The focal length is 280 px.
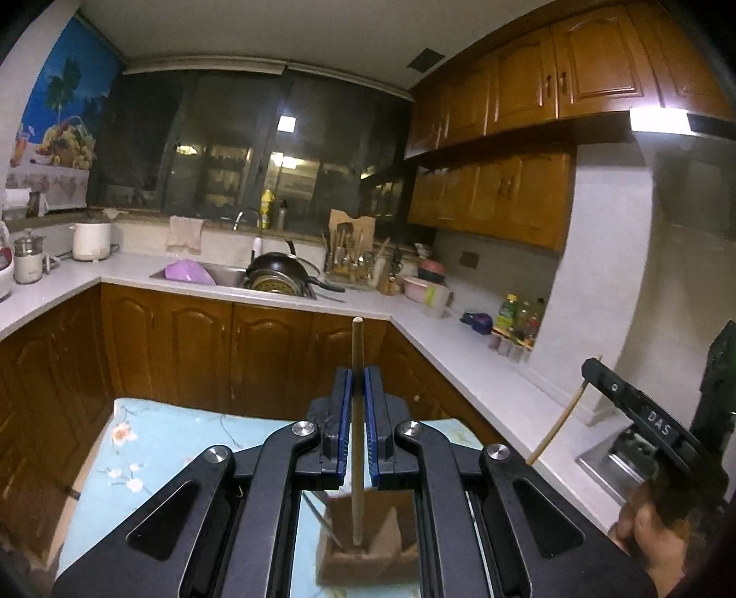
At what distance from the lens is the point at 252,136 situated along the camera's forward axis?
60.56 inches

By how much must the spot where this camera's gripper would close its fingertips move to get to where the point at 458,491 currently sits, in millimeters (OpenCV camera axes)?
(24, 8, -79)

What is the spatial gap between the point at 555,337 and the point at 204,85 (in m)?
2.406

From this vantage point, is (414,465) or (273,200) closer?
(414,465)

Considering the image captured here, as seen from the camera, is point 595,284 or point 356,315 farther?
point 356,315

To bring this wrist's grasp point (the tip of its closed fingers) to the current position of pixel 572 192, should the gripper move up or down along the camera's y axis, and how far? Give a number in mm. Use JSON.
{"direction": "up", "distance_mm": 413}

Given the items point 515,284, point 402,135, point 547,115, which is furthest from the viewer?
point 402,135

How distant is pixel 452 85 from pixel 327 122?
2.819 feet

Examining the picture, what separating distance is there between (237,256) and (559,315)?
64.07 inches

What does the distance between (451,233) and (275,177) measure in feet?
4.050

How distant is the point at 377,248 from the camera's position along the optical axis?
5.501 ft

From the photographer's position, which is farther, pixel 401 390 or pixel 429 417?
pixel 401 390

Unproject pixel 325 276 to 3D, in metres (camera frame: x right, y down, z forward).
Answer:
(-0.161, -0.143, 1.567)

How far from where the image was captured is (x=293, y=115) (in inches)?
61.60

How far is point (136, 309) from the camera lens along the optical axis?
1.006 meters

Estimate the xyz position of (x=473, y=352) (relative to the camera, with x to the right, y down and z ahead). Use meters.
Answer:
(0.463, 0.193, 1.027)

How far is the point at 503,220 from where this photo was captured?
1009mm

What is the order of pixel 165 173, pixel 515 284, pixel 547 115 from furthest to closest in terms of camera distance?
pixel 165 173
pixel 515 284
pixel 547 115

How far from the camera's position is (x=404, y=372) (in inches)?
44.11

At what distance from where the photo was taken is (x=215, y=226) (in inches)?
58.72

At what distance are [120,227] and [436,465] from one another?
2.028 m

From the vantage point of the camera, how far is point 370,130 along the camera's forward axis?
5.621 feet

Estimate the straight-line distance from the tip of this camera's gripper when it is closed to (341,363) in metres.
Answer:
1.236

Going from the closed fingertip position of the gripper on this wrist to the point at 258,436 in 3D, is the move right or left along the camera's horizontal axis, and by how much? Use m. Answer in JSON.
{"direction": "left", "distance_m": 0.181}

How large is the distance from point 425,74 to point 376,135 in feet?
1.901

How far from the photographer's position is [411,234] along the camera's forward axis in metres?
1.971

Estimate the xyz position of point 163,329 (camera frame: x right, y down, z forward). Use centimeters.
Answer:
(-85.7, 12.0, 107.0)
